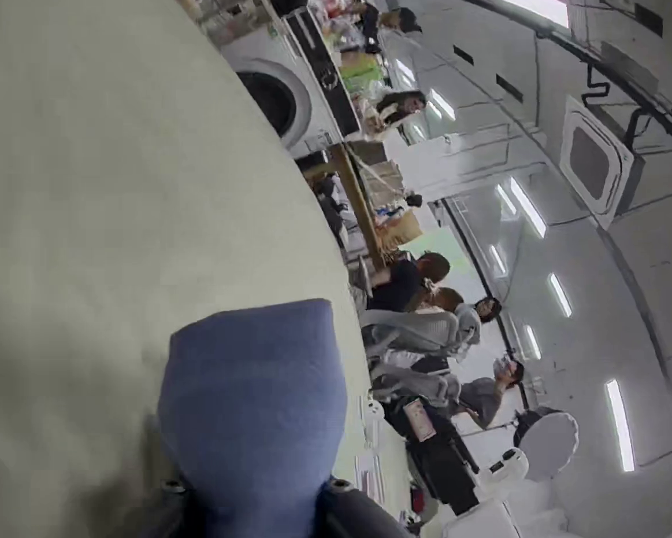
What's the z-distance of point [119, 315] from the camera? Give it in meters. 0.166
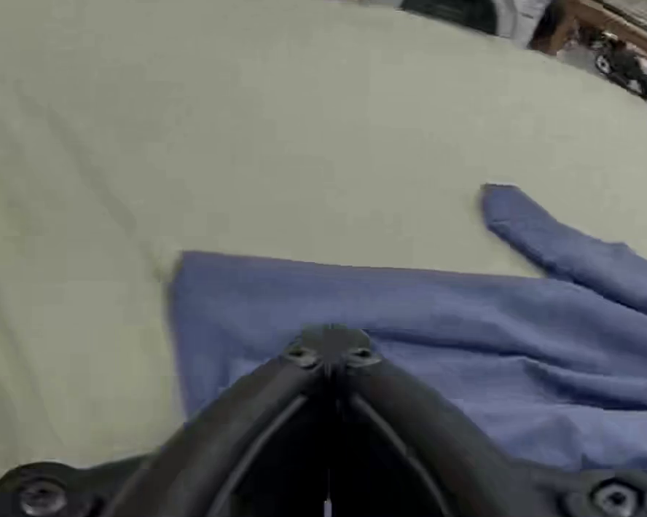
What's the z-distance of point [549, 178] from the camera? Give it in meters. 0.443
